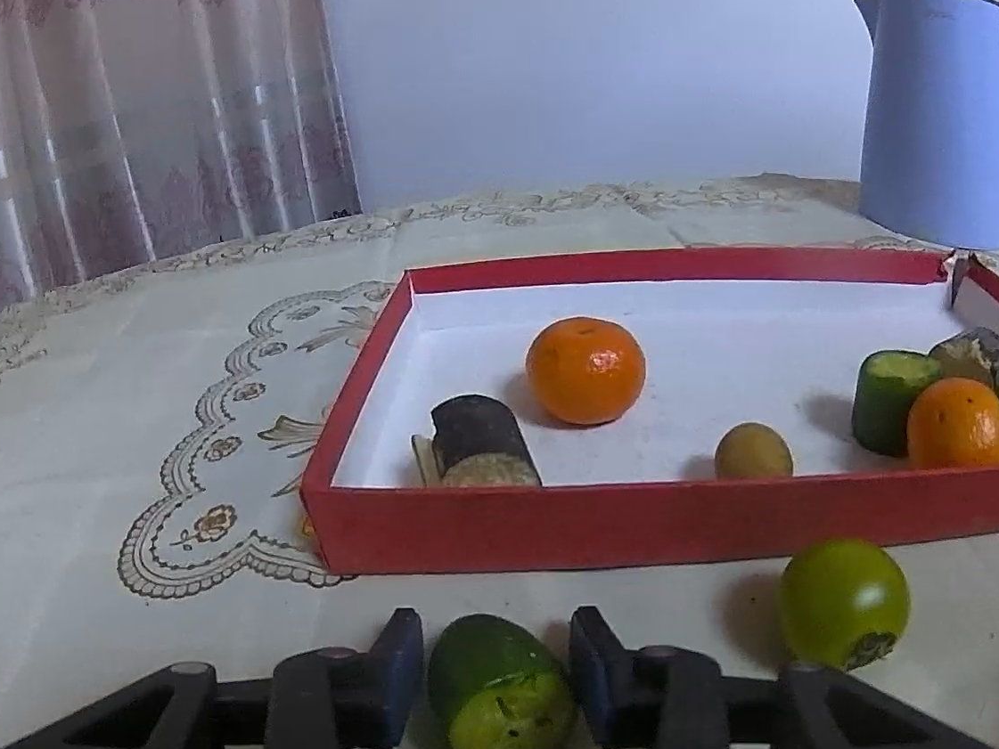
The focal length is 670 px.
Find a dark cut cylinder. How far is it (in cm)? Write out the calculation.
Pixel: (486, 442)
Opposite edges: (433, 439), (523, 439)
Size in the image = 523 − 433 = 90 px
Real size ≈ 2.6 cm
Depth = focal length × real size ÷ size in the image = 670 × 2.6 ÷ 90 = 19.4 cm
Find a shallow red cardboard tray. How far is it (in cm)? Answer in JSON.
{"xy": [740, 513], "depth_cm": 17.1}
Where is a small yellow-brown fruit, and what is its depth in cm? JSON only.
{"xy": [753, 452], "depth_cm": 18.8}
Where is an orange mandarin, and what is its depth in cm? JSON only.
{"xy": [585, 370], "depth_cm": 23.0}
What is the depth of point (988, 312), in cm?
27.5
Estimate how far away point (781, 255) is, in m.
0.309
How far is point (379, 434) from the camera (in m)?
0.255
